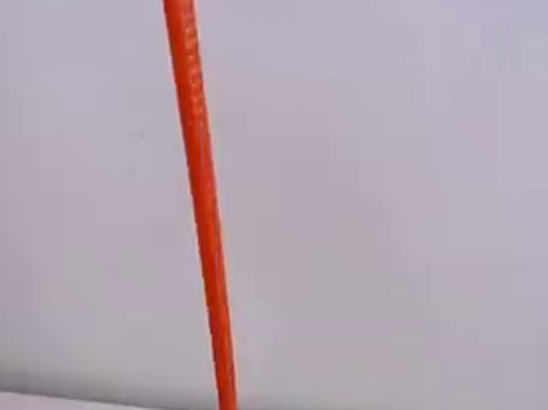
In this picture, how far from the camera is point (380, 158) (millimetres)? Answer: roughly 536 mm
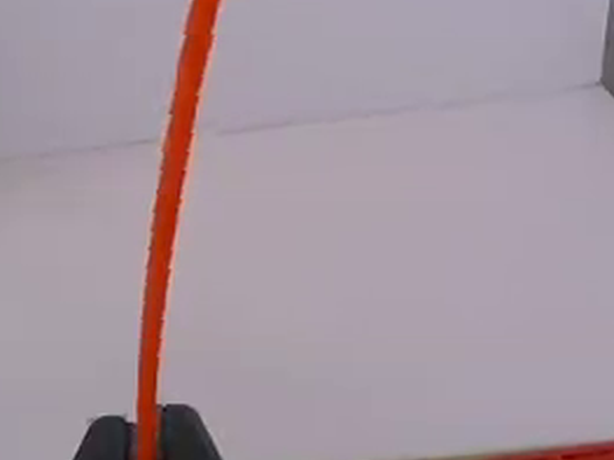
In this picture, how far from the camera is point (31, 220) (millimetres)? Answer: roughly 778 mm
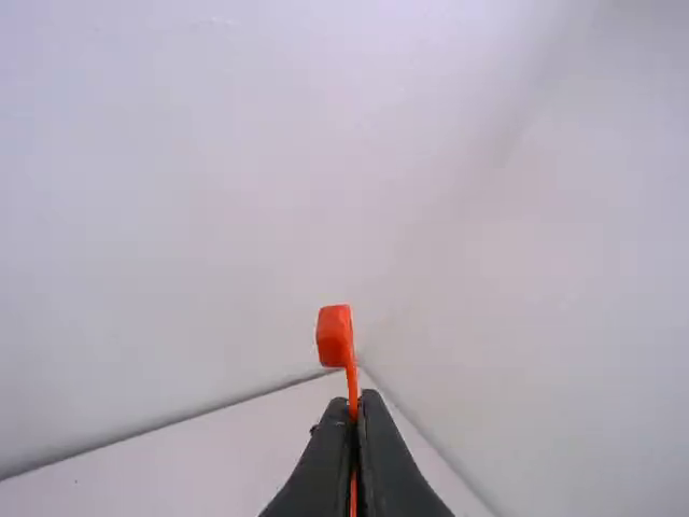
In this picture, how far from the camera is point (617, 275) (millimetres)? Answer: roughly 796 mm
